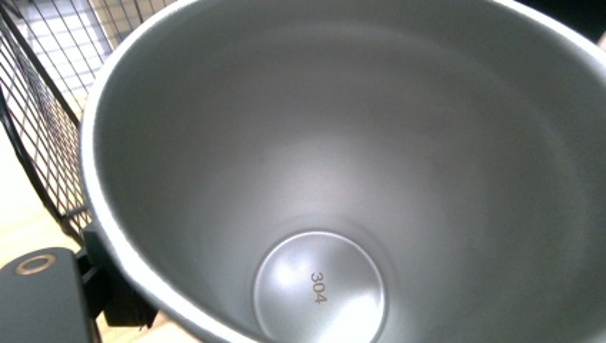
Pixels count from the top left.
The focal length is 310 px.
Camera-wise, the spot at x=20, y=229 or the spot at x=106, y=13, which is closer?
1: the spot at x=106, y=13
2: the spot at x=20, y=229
2

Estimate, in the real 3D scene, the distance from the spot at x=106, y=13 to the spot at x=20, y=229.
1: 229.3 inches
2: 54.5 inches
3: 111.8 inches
2

